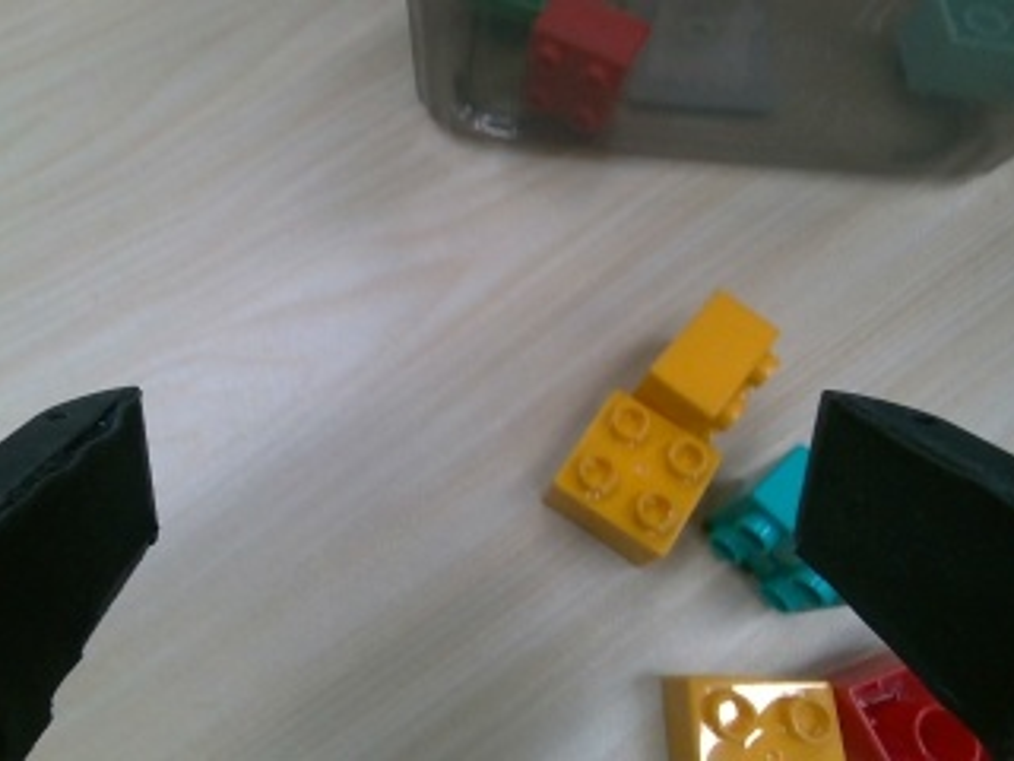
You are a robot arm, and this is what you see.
Input: Looking at the picture, what's the actual width of the yellow brick located at (628, 486)?
Options: 7 millimetres | 11 millimetres | 31 millimetres | 18 millimetres
Output: 31 millimetres
